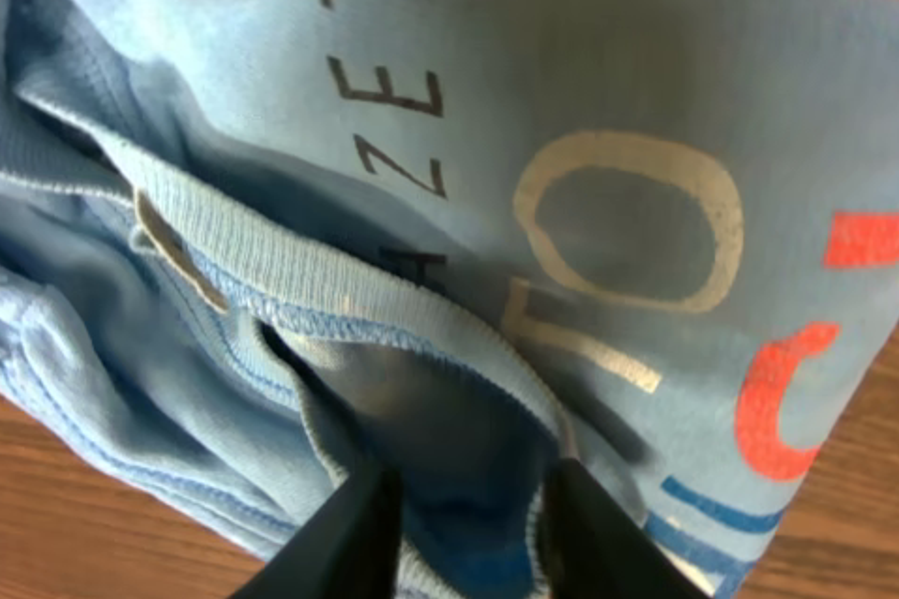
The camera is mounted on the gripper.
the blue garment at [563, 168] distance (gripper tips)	2.0 inches.
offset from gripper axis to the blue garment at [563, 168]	Right: 0.5 inches and up: 1.9 inches.
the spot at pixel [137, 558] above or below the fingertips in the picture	Below.
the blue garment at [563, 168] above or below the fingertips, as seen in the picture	Above.
